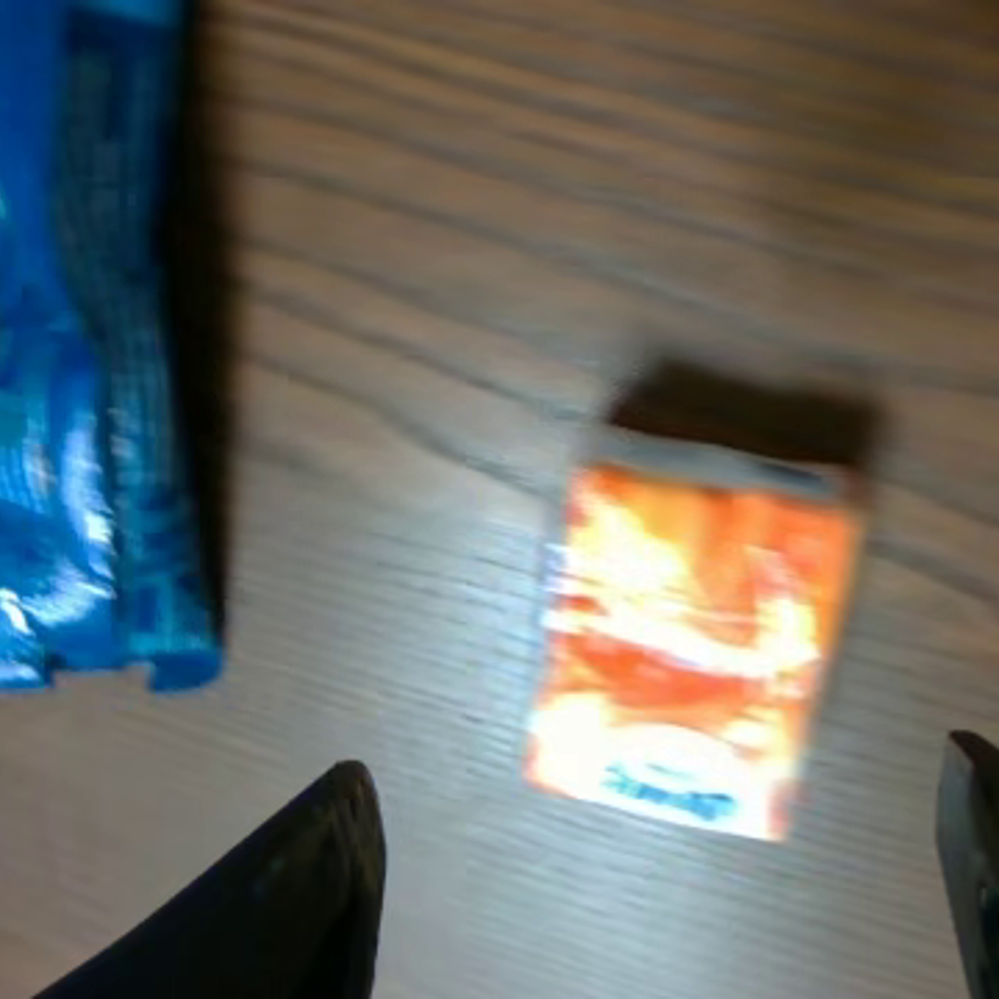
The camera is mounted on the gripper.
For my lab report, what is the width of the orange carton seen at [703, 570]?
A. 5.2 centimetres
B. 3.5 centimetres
A.

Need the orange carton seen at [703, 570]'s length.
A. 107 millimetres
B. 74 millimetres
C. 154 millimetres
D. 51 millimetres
B.

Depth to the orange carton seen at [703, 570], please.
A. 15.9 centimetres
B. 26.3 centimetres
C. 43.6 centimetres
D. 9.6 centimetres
A.

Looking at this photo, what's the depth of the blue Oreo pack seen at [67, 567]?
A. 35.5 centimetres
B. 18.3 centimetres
B.

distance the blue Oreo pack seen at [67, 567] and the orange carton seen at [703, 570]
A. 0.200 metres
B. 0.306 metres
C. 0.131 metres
C.

